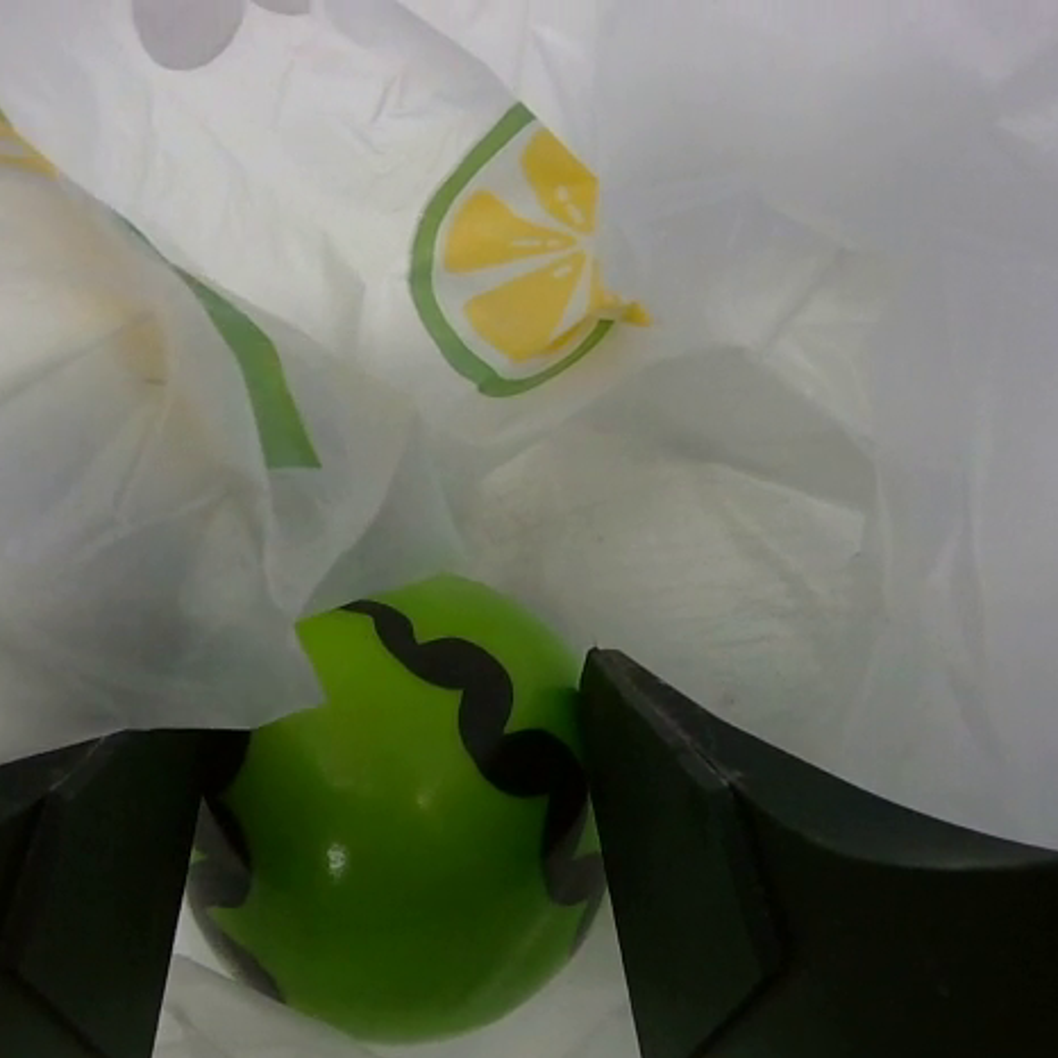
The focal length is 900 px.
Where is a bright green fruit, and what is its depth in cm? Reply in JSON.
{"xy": [405, 911], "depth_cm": 12.4}
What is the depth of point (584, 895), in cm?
13.8
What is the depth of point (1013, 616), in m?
0.163
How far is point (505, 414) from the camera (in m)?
0.201
